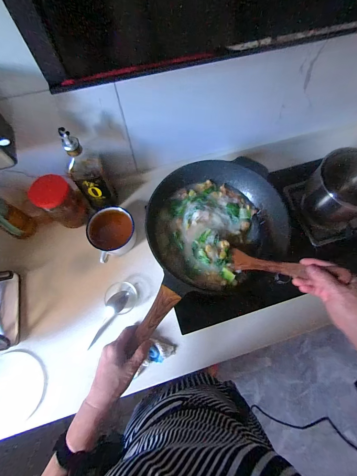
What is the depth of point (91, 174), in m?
0.550
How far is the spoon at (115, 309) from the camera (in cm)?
63.8
